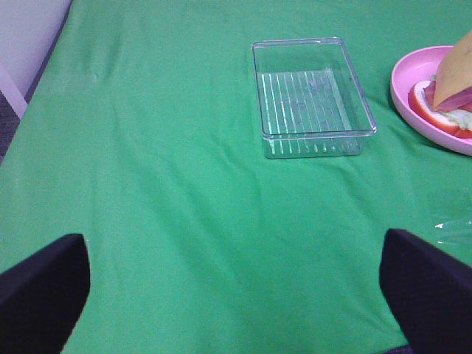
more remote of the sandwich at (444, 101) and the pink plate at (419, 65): The pink plate.
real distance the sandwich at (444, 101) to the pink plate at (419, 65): 108 mm.
